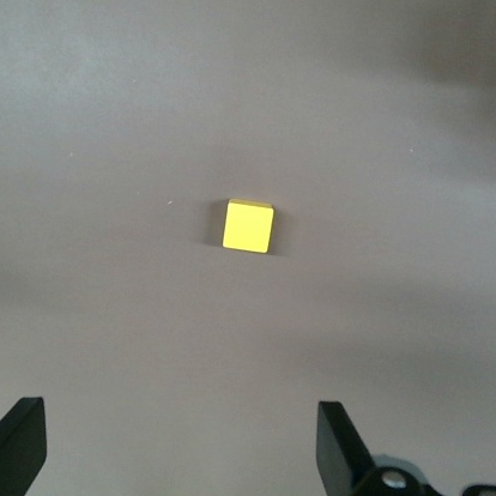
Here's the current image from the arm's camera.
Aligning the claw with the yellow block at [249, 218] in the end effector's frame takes 51 mm right and 47 mm up.
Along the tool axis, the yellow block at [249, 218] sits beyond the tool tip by 354 mm.
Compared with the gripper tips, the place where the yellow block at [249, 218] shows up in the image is higher.
